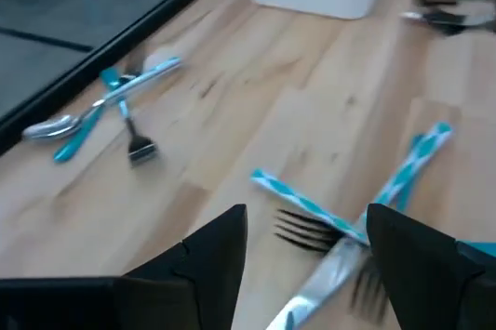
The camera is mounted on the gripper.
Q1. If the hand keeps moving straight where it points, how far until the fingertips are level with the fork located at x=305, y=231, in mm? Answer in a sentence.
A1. The forward offset of the fork located at x=305, y=231 from the gripper's fingertips along the gripper's axis is 100 mm.

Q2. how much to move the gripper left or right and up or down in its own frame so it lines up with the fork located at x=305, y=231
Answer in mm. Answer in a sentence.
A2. The in-plane displacement from the gripper axis to the fork located at x=305, y=231 amounts to 9 mm to the right and 69 mm down.

